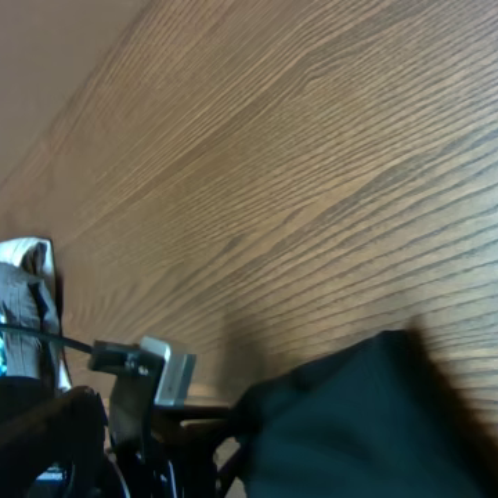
Looking at the wrist camera feed, what's the up/down separation between the fabric @ (x=352, y=430) and the gripper's pointing line?
Down: 15.4 cm.
Camera view: the fabric @ (x=352, y=430) left or right of the gripper?
Right.
Compute the distance along the gripper's forward axis from the finger tips to the fabric @ (x=352, y=430).
13.9 cm.
